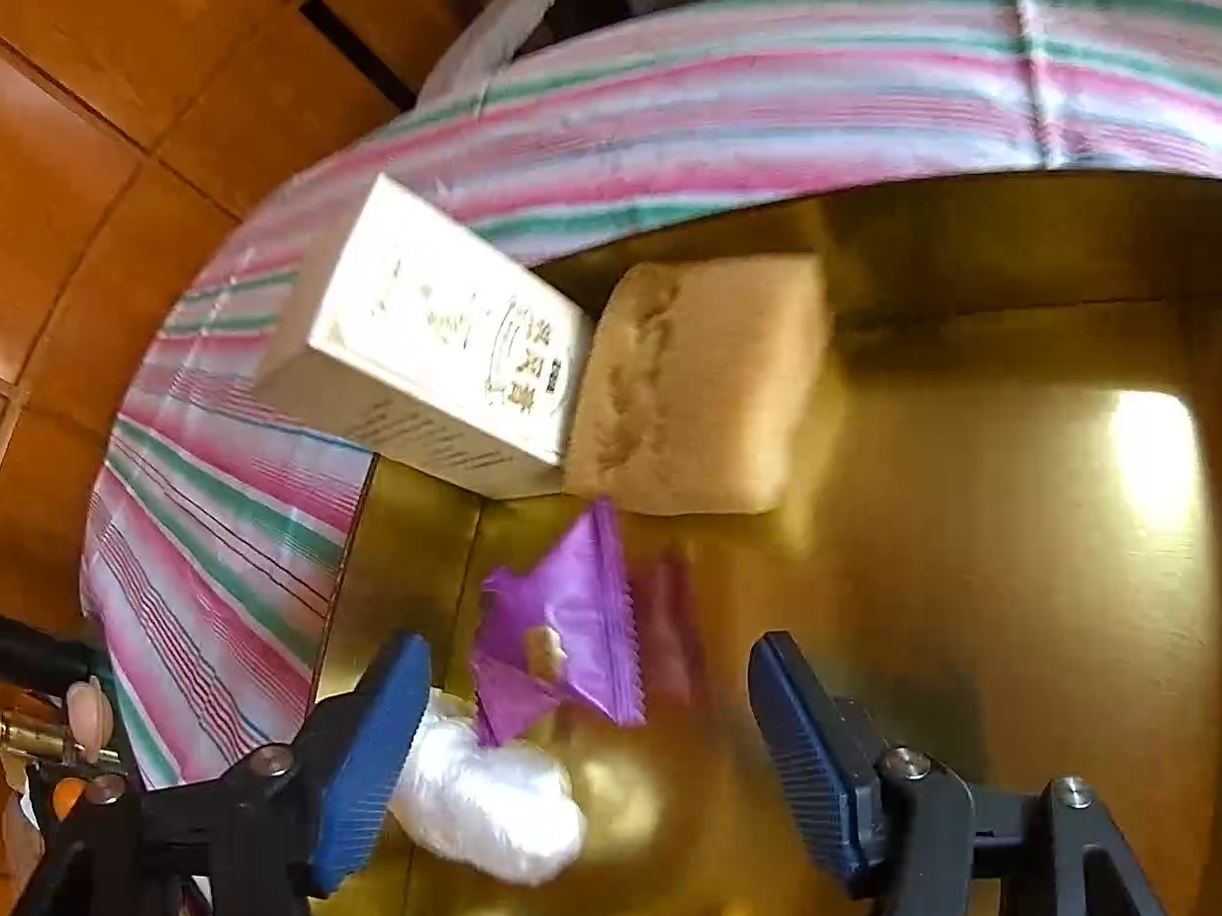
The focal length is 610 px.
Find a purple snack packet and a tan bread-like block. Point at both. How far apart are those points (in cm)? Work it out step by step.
Purple snack packet: at (555, 633), depth ≈ 14.1 cm
Tan bread-like block: at (704, 361), depth ≈ 14.1 cm
Difference in the image plane ≈ 7.3 cm
Depth difference = 14.1 - 14.1 = 0.0 cm
Straight-line distance = √(difference in the image plane² + depth difference²) = √(7.3² + 0.0²) = 7.3 cm
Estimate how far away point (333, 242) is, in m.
0.13
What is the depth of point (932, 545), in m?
0.14
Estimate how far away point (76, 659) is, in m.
0.42
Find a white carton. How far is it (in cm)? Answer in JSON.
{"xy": [419, 347], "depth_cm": 13.8}
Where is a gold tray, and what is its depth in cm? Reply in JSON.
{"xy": [1078, 526], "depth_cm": 11.4}
